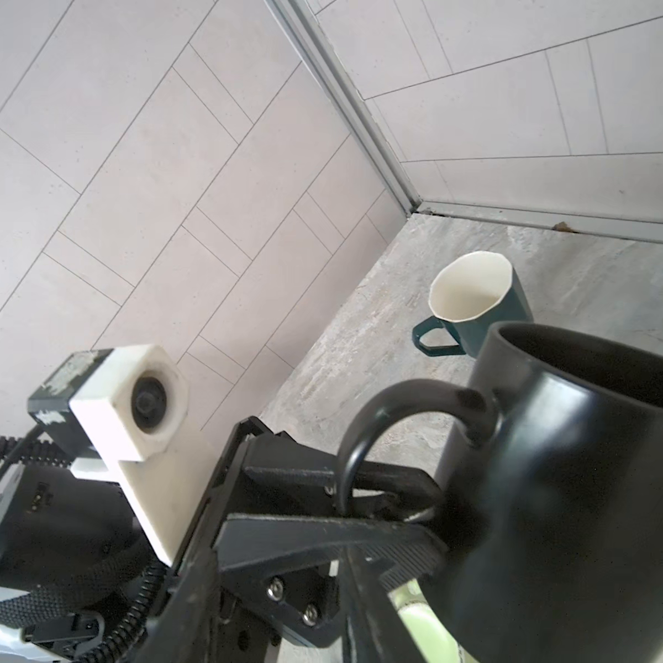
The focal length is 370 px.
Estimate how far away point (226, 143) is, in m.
0.586
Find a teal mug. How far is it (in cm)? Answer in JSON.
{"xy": [474, 293], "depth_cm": 43.4}
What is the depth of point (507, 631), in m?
0.114
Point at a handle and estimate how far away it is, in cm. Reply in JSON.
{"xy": [437, 351], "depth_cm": 44.4}
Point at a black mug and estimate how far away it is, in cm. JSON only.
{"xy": [618, 468], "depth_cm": 9.1}
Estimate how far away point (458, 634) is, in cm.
12.5
